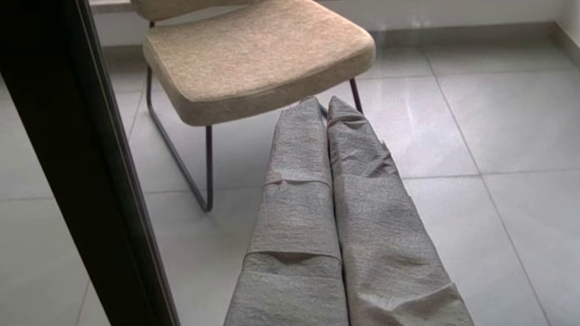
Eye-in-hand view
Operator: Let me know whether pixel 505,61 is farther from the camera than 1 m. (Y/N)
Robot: Y
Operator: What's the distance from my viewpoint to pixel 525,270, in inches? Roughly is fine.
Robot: 59 in
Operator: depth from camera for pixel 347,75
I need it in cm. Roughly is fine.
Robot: 161 cm
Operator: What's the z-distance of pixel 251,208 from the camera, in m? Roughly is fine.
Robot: 1.72 m
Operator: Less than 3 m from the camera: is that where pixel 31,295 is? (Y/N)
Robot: Y
